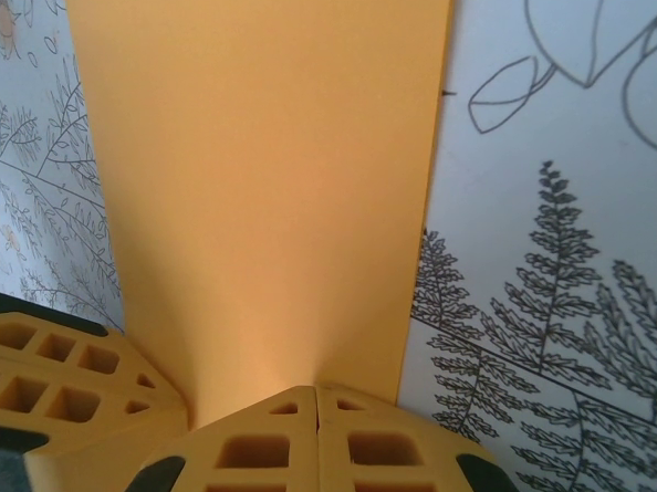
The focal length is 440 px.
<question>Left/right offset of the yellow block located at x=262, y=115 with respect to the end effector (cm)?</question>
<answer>With respect to the gripper tips, the lateral displacement of the yellow block located at x=262, y=115 is 1.1 cm to the left.</answer>
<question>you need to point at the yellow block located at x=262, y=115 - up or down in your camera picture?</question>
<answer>To line up on the yellow block located at x=262, y=115, the camera view shows the gripper should go up.</answer>
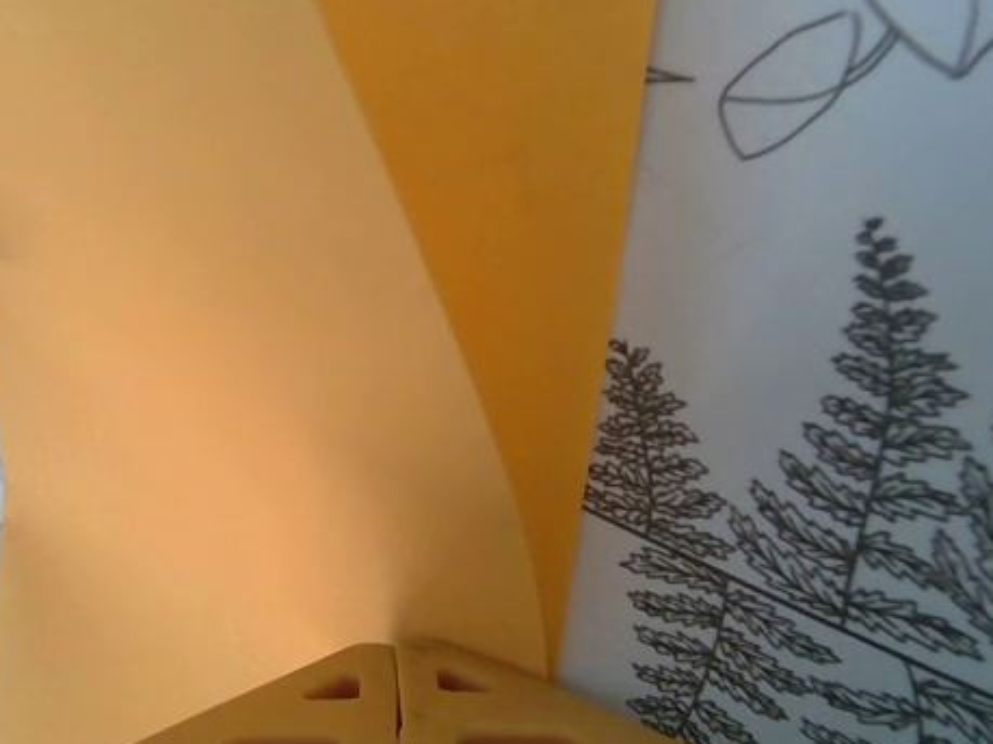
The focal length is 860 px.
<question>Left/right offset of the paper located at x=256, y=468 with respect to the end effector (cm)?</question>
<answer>With respect to the gripper tips, the lateral displacement of the paper located at x=256, y=468 is 1.7 cm to the left.</answer>
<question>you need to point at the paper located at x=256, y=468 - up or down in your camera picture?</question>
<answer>To line up on the paper located at x=256, y=468, the camera view shows the gripper should go up.</answer>
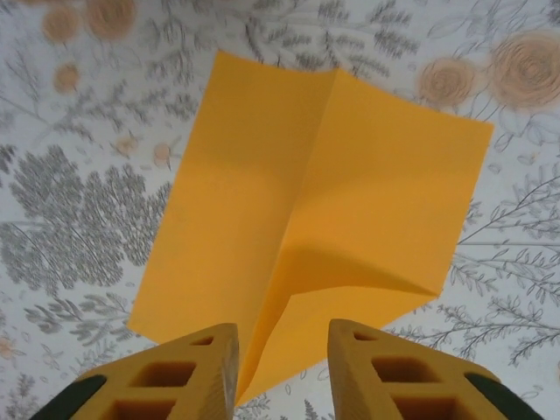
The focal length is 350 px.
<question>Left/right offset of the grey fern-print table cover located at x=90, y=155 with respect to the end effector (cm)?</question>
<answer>With respect to the gripper tips, the lateral displacement of the grey fern-print table cover is 13.4 cm to the left.</answer>
